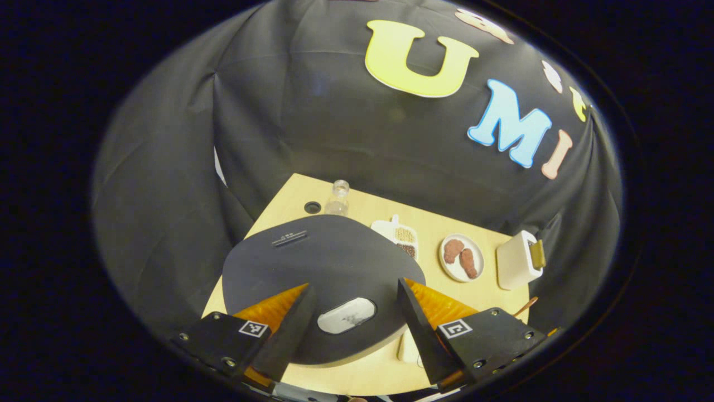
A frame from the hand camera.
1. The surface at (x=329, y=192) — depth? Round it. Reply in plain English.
Its depth is about 26 inches.
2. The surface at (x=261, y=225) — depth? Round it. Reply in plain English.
Its depth is about 20 inches.
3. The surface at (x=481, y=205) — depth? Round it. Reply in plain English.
Its depth is about 28 inches.
